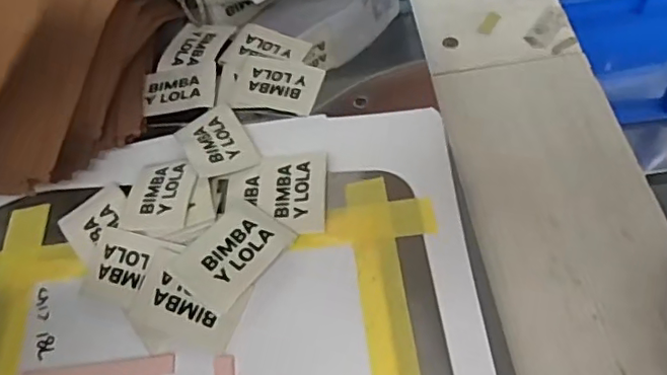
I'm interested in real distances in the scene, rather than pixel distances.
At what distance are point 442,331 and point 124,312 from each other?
0.568 feet

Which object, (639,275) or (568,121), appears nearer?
(639,275)

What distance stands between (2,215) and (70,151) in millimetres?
63

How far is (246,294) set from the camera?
0.328 metres

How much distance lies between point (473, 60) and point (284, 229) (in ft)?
0.650

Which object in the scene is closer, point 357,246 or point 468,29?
point 357,246

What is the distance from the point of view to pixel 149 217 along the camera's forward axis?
0.352 m

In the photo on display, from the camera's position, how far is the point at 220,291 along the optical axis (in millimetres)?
327

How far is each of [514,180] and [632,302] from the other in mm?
99

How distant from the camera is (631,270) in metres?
0.336

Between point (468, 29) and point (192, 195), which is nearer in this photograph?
point (192, 195)

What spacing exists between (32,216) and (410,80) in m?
0.319

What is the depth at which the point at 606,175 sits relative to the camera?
372 millimetres

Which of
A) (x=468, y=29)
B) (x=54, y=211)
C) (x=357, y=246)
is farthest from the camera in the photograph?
(x=468, y=29)

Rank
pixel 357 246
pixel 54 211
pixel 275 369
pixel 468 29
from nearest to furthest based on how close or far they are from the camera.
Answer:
1. pixel 275 369
2. pixel 357 246
3. pixel 54 211
4. pixel 468 29

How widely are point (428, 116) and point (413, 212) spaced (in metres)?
0.074

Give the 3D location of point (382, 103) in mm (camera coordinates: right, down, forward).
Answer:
(43, -74, 528)

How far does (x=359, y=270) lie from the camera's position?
333mm

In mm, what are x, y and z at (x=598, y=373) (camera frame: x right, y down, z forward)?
(137, 96, 310)

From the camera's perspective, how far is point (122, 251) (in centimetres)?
34.4

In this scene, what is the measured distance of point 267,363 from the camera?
0.310 metres

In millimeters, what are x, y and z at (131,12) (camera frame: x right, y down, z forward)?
(-142, -123, 422)

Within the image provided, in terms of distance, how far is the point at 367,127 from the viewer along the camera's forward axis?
38.9 cm
